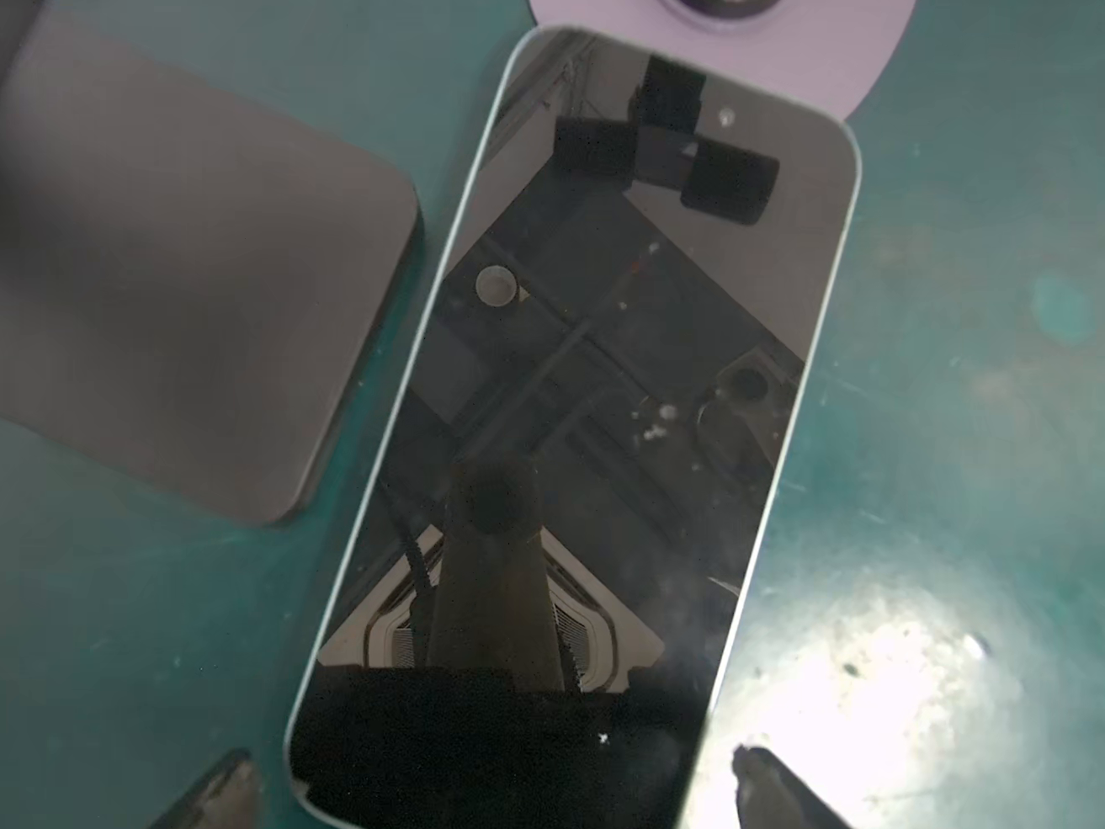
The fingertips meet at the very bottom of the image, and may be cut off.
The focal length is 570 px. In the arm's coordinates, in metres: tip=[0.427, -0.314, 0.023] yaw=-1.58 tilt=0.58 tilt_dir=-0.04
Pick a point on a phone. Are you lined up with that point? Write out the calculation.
Phone: pixel (501, 709)
Going straight down, the gripper lands at: (489, 776)
Gap right in the image ≈ 0.002 m
Gap up in the image ≈ 0.011 m
Image right, in the arm's axes = (cos(yaw), sin(yaw)) = (cos(-1.58), sin(-1.58)) = (-0.009, -1.000)
Image up, in the arm's axes = (-sin(yaw), cos(yaw)) = (1.000, -0.009)
Move = gap right × image right + gap up × image up = 0.002 × (-0.009, -1.000) + 0.011 × (1.000, -0.009) = (0.011, -0.002) m
Target = tip + move = (0.427, -0.314) + (0.011, -0.002) = (0.438, -0.316) m
Distance to move = √(0.011² + (-0.002)²) = 0.011 m
Lined up (within 0.02 m)? 0.011 < 0.02, so yes
